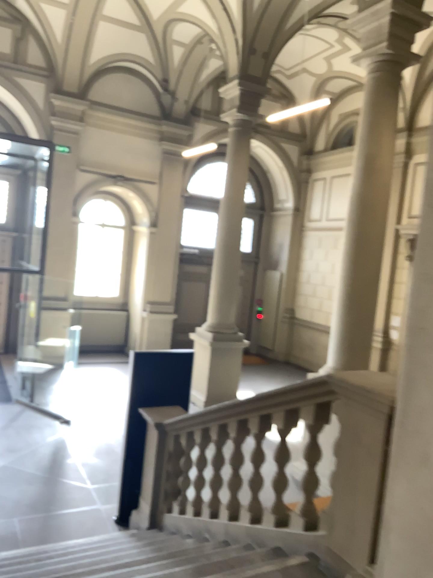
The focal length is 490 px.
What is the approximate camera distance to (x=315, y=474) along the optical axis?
277cm

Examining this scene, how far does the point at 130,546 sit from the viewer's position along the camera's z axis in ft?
11.7

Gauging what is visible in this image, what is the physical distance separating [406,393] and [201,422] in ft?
7.88

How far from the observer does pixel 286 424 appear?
124 inches

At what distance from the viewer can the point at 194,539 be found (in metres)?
3.45

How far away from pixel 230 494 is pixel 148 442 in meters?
1.38

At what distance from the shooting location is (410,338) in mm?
1789

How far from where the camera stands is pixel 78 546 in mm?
3705

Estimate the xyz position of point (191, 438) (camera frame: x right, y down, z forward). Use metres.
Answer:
(-0.20, 1.33, 4.16)

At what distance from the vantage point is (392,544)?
6.05ft

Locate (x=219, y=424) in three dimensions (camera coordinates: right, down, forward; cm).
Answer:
(2, 108, 372)

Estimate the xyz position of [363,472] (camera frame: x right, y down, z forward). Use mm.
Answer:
(705, 904, 2330)

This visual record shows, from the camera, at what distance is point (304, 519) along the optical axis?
2852 mm

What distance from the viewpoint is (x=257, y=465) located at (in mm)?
3391
